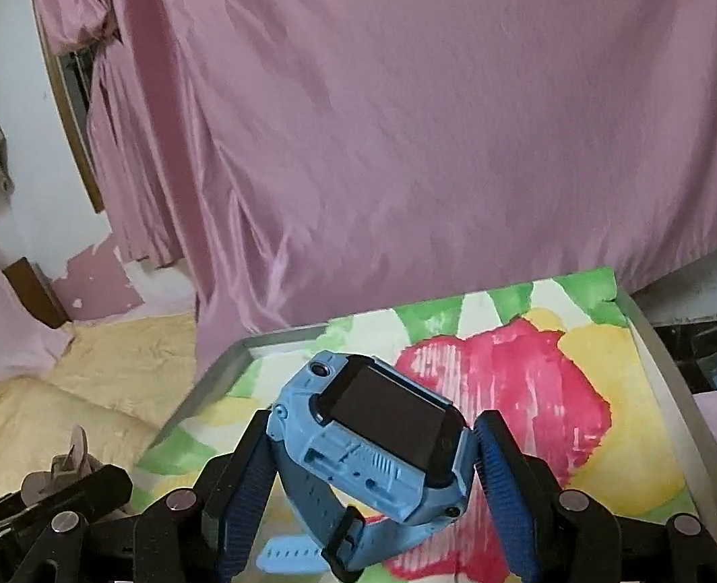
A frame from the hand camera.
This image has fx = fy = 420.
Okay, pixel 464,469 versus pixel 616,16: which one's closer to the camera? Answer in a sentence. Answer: Pixel 464,469 is the nearer one.
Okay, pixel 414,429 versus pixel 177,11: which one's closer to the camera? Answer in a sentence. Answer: Pixel 414,429 is the nearer one.
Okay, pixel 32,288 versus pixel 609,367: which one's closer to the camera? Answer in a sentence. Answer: Pixel 609,367 is the nearer one.
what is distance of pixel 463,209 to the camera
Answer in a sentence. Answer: I'd say 878 millimeters.
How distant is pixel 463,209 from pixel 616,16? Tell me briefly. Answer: roughly 578 millimeters
